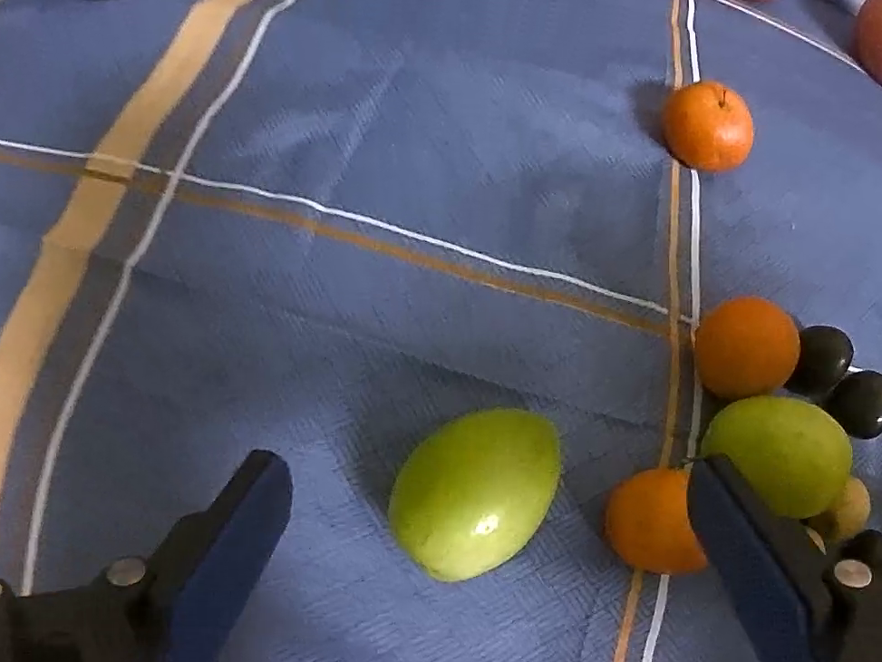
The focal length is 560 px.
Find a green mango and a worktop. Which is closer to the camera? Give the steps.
Green mango: pixel (473, 493), depth ≈ 12.6 cm
Worktop: pixel (314, 115), depth ≈ 20.1 cm
Depths: 12.6 < 20.1
Closer to the camera: green mango
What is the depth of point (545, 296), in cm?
18.4
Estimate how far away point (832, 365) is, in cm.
17.0
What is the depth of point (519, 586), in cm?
14.5
